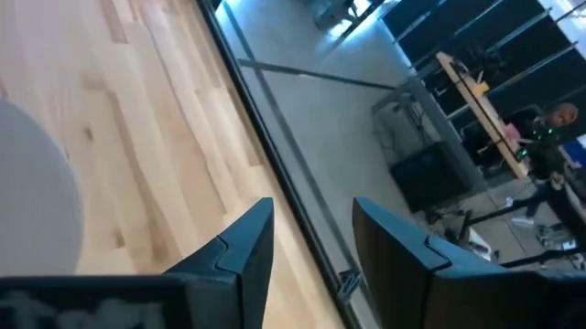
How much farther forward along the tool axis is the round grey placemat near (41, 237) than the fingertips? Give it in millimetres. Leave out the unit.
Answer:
158
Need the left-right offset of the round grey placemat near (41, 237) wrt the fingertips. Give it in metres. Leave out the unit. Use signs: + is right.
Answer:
-0.264
